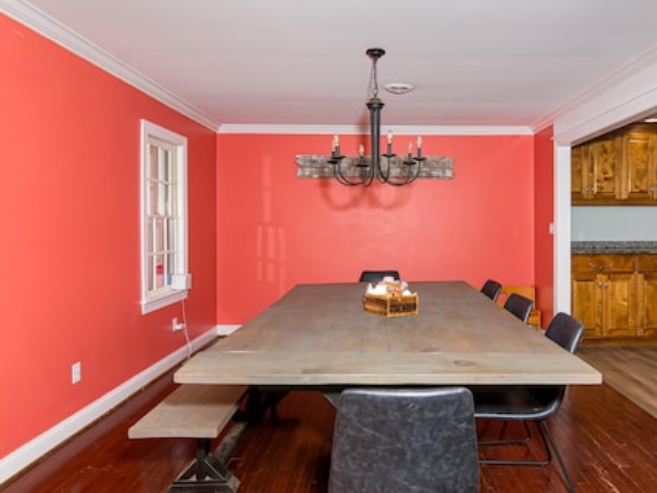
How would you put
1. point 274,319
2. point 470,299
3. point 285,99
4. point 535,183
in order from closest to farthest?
point 274,319, point 470,299, point 285,99, point 535,183

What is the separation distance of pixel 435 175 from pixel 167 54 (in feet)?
9.83

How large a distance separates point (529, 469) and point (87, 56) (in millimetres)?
3395

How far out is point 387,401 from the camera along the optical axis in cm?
142

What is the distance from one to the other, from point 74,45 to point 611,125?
11.7 ft

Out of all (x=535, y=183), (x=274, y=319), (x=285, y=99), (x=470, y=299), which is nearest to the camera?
(x=274, y=319)

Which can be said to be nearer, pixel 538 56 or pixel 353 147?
pixel 538 56

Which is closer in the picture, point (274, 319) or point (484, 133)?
point (274, 319)

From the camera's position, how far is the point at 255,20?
9.19 feet

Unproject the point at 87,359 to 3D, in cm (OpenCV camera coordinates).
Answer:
(-144, 68, 338)

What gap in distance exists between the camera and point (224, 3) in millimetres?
2608

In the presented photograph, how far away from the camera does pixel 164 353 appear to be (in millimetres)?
4513

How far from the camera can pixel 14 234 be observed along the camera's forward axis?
275cm

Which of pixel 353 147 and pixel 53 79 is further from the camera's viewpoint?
pixel 353 147

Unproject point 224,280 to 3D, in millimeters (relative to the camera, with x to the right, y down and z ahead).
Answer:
(-1091, 366, 5848)

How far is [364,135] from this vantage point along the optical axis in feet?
18.1

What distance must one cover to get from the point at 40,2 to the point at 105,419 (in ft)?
7.77

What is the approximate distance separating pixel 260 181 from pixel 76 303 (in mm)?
2793

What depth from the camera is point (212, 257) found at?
5702 mm

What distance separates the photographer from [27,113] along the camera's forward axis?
9.32 ft

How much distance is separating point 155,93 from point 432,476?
3.71 m

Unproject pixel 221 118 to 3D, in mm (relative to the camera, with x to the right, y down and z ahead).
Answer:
(-1041, -1279, 5406)

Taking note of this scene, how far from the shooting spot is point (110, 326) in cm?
366
